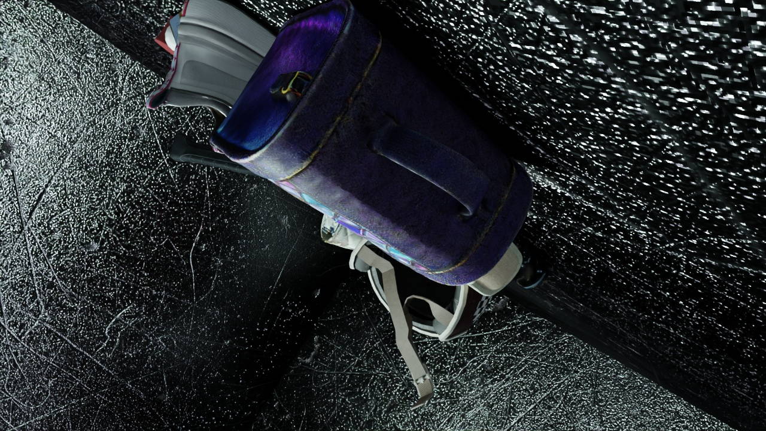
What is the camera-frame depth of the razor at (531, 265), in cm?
87.8
